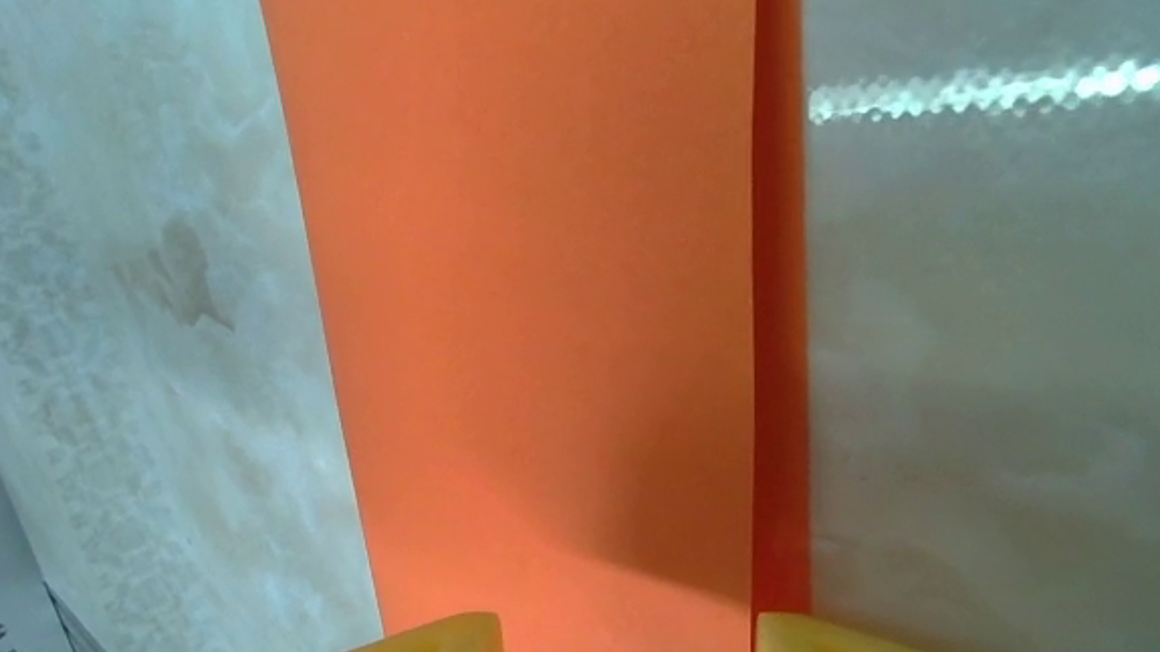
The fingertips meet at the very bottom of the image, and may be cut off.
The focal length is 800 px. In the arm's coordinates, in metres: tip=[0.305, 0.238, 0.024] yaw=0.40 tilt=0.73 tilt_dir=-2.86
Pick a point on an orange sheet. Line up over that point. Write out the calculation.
Orange sheet: pixel (511, 39)
Going straight down, the gripper lands at: (707, 588)
Offset right in the picture ≈ -0.030 m
Offset up in the picture ≈ 0.067 m
Picture right, in the arm's axes = (cos(yaw), sin(yaw)) = (cos(0.40), sin(0.40)) = (0.921, 0.389)
Picture up, in the arm's axes = (-sin(yaw), cos(yaw)) = (-0.389, 0.921)
Move = offset right × picture right + offset up × picture up = -0.030 × (0.921, 0.389) + 0.067 × (-0.389, 0.921) = (-0.054, 0.050) m
Goal = tip + move = (0.305, 0.238) + (-0.054, 0.050) = (0.251, 0.288) m
Distance to move = √((-0.054)² + 0.050²) = 0.074 m
Lined up to begin with (within 0.02 m)? 0.074 ≥ 0.02, so no
